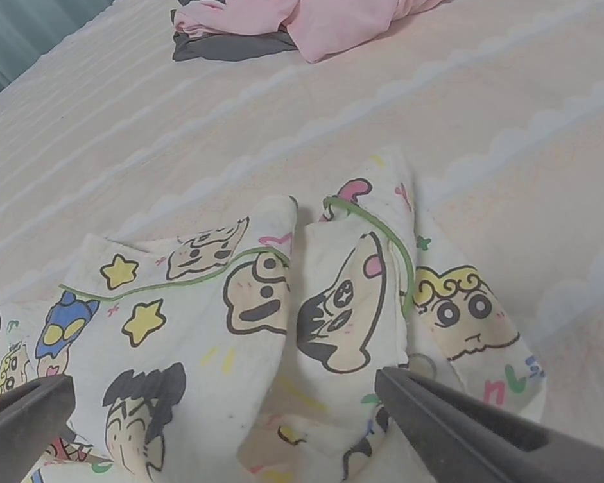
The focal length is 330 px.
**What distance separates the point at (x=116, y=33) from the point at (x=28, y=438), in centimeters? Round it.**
Just about 78 cm.

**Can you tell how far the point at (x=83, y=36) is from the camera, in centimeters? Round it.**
I'd say 72 cm.

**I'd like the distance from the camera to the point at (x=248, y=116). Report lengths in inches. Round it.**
Around 9 in.

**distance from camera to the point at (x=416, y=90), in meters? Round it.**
0.20 m or so.

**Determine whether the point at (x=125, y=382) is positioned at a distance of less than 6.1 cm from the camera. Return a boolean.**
false

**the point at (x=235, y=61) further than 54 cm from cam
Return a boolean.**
false

